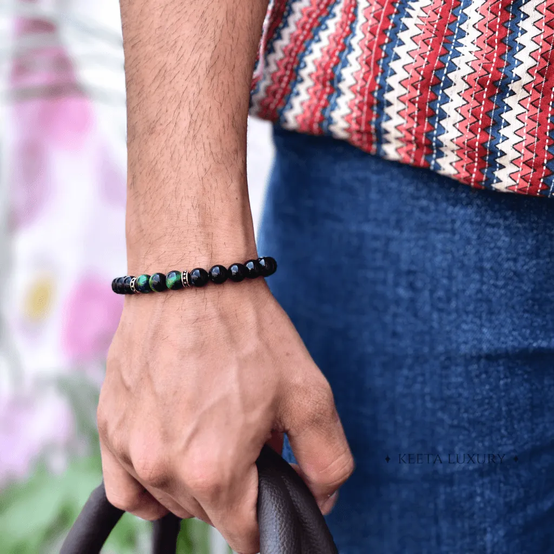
**Question:** How far does the beaded bracelet extend at its longest (centimetres)?
**Answer:** 7.4cm

**Question:** Give me the range from the camera to the beaded bracelet. (Unit: centimetres)
**Answer:** 36.3cm

